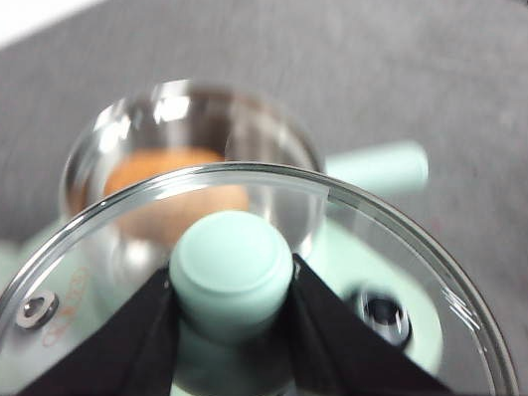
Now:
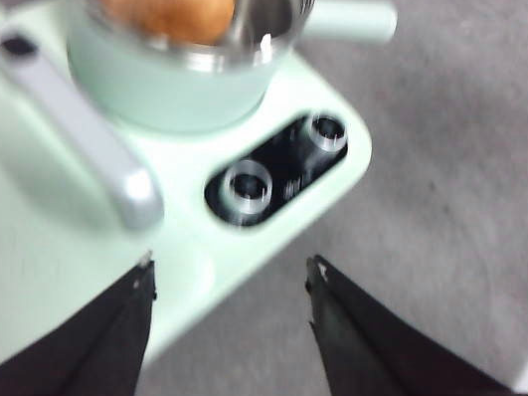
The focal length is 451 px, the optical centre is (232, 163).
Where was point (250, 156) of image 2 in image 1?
hidden
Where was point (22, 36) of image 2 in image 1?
hidden
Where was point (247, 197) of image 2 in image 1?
out of view
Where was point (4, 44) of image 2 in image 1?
hidden
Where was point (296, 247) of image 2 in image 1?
out of view
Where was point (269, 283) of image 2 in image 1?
out of view
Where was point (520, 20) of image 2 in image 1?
out of view
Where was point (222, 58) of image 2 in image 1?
hidden
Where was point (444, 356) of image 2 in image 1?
on the gripper
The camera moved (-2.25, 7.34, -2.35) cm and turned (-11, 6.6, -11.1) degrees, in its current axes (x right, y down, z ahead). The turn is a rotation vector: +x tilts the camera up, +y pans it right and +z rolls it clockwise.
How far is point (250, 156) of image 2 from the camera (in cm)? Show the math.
In image 1: hidden, so can't triangulate
Depth by eye ≈ 32.3 cm
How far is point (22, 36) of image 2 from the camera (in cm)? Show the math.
In image 1: hidden, so can't triangulate
Depth by eye ≈ 24.7 cm
